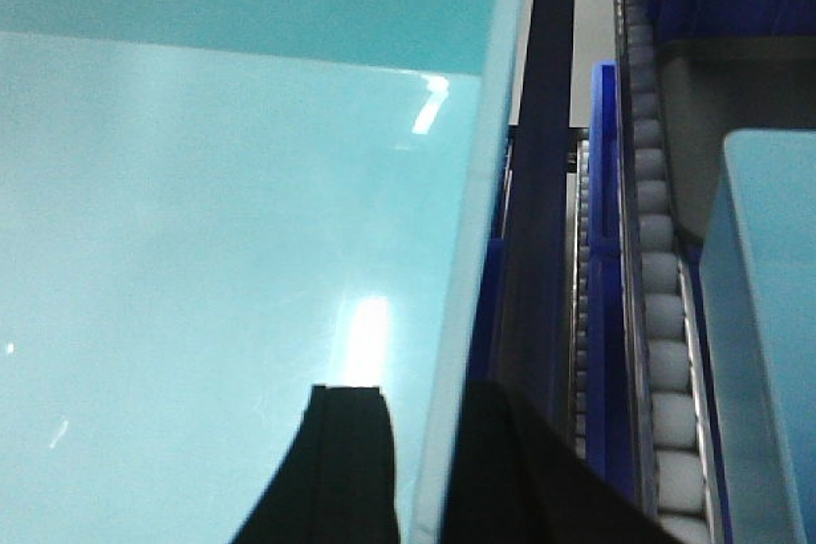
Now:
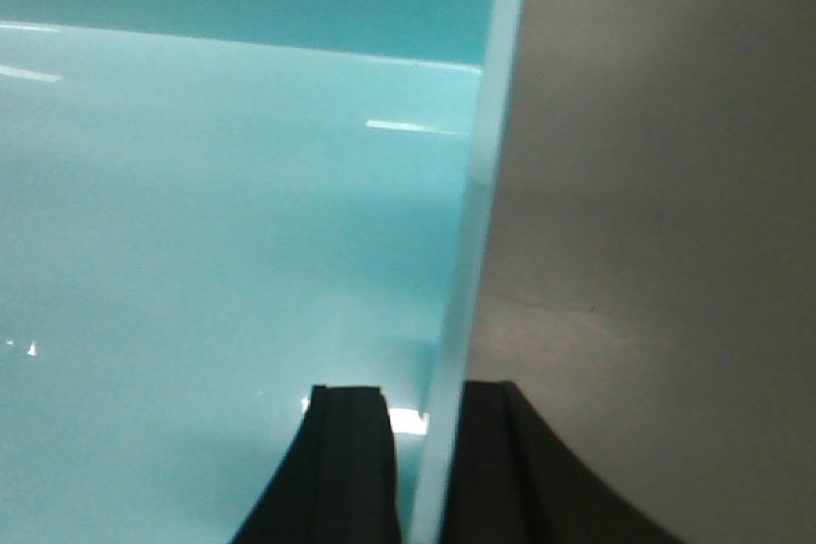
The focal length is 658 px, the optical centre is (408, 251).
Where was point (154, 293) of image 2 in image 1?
[159, 292]
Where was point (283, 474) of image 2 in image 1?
on the gripper
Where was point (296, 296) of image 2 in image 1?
[300, 295]
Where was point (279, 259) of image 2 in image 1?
[283, 258]
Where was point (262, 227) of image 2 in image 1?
[266, 227]
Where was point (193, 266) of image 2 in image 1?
[197, 264]
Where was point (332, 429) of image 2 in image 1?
on the gripper
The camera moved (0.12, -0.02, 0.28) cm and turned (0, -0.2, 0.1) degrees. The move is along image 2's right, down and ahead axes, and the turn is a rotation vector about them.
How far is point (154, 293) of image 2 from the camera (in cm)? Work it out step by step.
Match in image 1: (159, 292)
Lens distortion: small
With the camera's turn undone = (159, 292) rotated by (0, 0.2, -0.1) degrees = (162, 292)
Parallax in x = 162 - 154 = 8 px, too small to triangulate
Depth ≈ 20.1 cm
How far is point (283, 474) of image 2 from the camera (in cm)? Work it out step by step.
Match in image 1: it moves with the camera, so can't triangulate
Depth ≈ 8.6 cm
